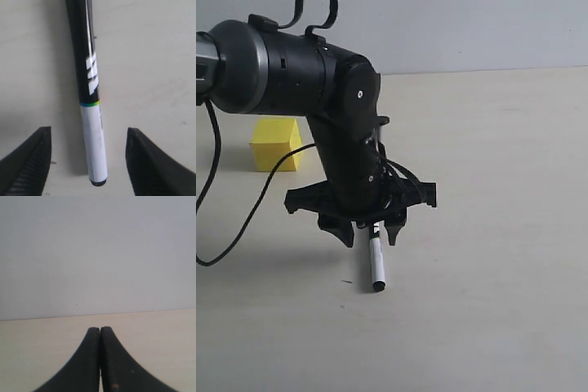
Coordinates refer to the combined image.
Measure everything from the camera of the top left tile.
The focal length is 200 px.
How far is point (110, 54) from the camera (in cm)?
14.3
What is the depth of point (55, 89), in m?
0.146
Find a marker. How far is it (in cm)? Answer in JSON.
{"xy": [93, 134], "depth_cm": 14.5}
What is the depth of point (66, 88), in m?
0.147
